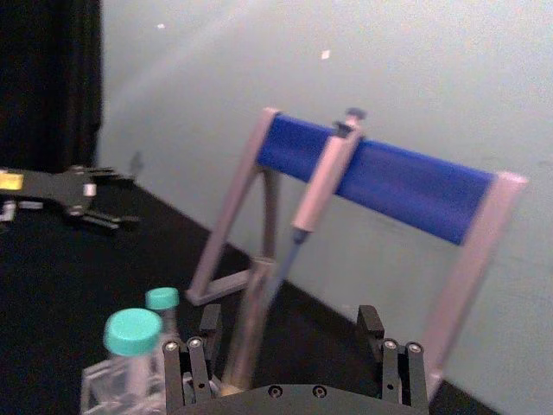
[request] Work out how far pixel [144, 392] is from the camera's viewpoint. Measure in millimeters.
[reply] Close to 237 millimeters.
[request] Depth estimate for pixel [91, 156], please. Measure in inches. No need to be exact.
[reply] Estimated at 39 inches.
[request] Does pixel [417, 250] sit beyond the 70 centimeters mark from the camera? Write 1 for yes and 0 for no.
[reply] 0
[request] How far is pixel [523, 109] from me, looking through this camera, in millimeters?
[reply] 358 millimeters.
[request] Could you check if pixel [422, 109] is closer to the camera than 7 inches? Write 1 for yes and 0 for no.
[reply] 0
